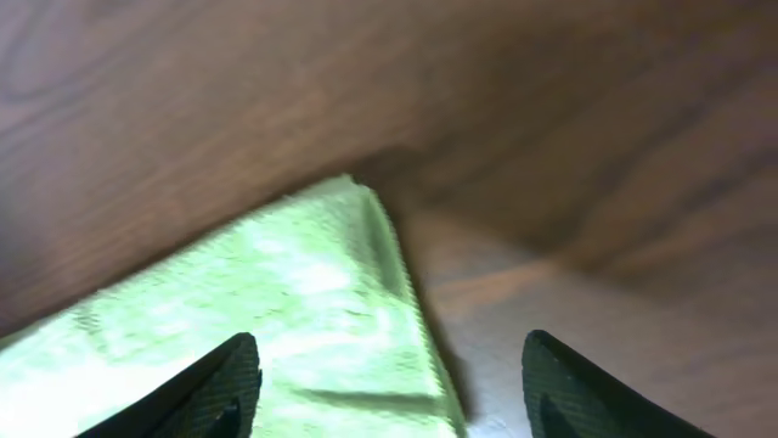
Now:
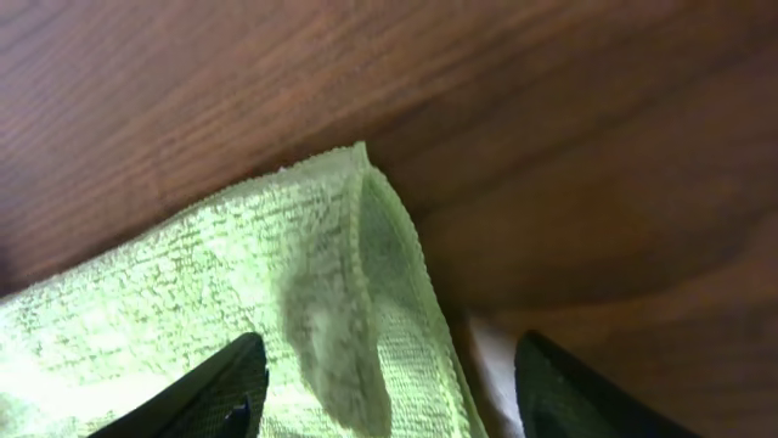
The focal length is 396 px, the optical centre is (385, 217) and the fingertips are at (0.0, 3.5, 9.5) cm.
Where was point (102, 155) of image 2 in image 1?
[134, 196]
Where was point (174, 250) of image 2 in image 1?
[227, 252]
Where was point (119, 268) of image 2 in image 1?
[176, 272]
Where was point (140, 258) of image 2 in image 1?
[195, 262]
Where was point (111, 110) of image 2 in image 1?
[142, 161]
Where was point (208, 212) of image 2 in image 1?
[251, 222]
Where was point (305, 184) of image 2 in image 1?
[326, 198]
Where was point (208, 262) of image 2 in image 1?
[258, 257]
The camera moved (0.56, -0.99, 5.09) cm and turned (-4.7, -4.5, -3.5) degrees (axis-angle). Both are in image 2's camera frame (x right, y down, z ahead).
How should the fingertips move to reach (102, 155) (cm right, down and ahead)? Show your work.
Same point in image 1: (134, 196)
Lens distortion: small
Corrected for the turn = (134, 196) rotated by (4.7, 4.5, 3.5) degrees = (176, 151)
Disparity in x = 176 - 102 = 74 px
Pixels from centre = 176 - 385 = -209 px
Depth = (focal length * move right - pixels from centre * move ahead) / disparity = (396 * 0.56 - (-209) * 5.09) / 74 = (221.76 - (-1063.81)) / 74 = 1285.57 / 74 = 17.4 cm
Right of the camera ~ -12.6 cm
Down from the camera ~ -2.8 cm
From the fingertips = (right, down, depth) - fingertips = (-12.6, -2.8, 17.4) - (0.0, 3.5, 9.5) = (-12.6, -6.3, 7.9) cm
Between the fingers? no
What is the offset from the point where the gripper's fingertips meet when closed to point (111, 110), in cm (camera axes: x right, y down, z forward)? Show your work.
Same point in image 1: (142, 161)
Lens distortion: small
Corrected for the turn = (142, 161) rotated by (4.7, 4.5, 3.5) degrees = (184, 117)
Disparity in x = 184 - 111 = 73 px
Pixels from centre = 184 - 385 = -201 px
Depth = (focal length * move right - pixels from centre * move ahead) / disparity = (396 * 0.56 - (-201) * 5.09) / 73 = (221.76 - (-1023.09)) / 73 = 1244.85 / 73 = 17.1 cm
Right of the camera ~ -12.0 cm
Down from the camera ~ -4.7 cm
From the fingertips = (right, down, depth) - fingertips = (-12.0, -4.7, 17.1) - (0.0, 3.5, 9.5) = (-12.0, -8.2, 7.6) cm
Between the fingers? no
